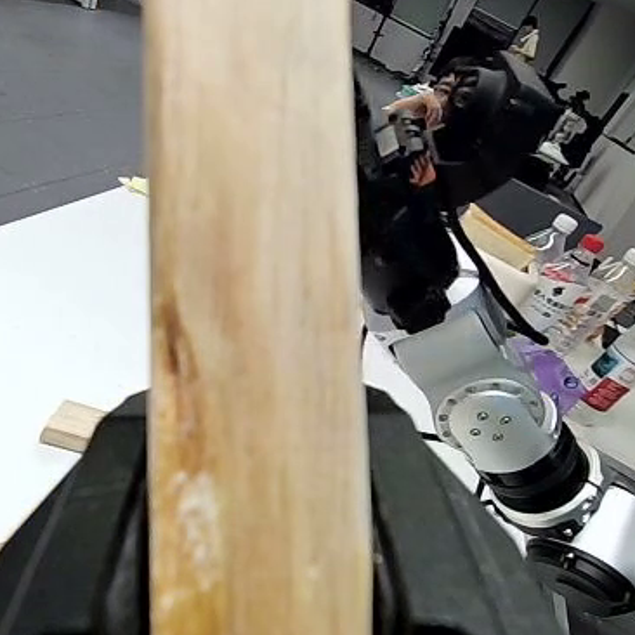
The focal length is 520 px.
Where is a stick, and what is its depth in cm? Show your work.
Location: (257, 450)
Edge pixels: (154, 361), (359, 356)
Size in pixels = √((359 − 154)² + (361 − 356)²) = 205 px
Real size ≈ 2.4 cm
Depth = focal length × real size / size in pixels = 520 × 2.4 / 205 = 6.1 cm
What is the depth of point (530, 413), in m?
0.309
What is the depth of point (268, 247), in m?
0.062
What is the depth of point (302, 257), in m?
0.062
